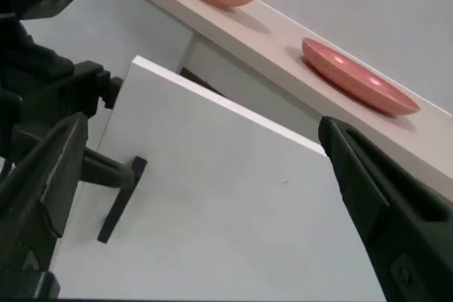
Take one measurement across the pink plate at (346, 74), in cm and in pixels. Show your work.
Actual span: about 16.1 cm
Edges: (303, 48), (411, 113)
Span in the image = sqrt((411 - 303)^2 + (113 - 48)^2) = 126 px
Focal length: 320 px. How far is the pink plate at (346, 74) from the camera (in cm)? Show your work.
Distance from the camera = focal length * actual span / span in the image = 320 * 16.1 / 126 = 40.9 cm
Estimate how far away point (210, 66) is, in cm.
39.3
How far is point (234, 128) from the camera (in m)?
0.255
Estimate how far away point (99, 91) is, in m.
0.282
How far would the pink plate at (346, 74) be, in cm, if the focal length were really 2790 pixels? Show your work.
Distance from the camera = focal length * actual span / span in the image = 2790 * 16.1 / 126 = 356.5 cm
